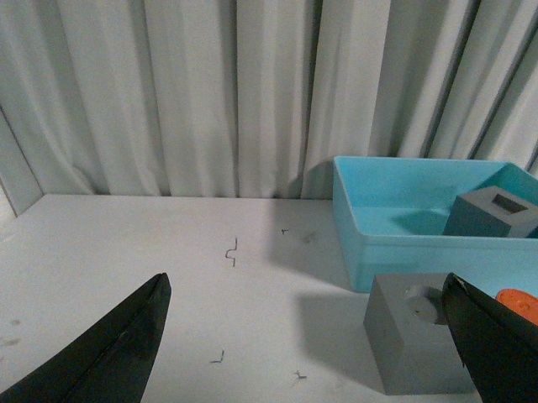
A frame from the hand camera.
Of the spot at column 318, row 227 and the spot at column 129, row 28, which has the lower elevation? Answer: The spot at column 318, row 227
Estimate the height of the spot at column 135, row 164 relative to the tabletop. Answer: Approximately 7.6 cm
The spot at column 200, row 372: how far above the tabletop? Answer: Approximately 0.0 cm
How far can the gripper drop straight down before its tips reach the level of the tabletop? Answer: Approximately 26.2 cm
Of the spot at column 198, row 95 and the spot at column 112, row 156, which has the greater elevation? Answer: The spot at column 198, row 95
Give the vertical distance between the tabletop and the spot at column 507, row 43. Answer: Approximately 28.4 cm
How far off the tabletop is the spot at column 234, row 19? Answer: Approximately 30.7 cm
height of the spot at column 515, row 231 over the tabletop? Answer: Approximately 6.5 cm
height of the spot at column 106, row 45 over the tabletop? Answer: Approximately 27.4 cm
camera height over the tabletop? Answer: Approximately 33.3 cm
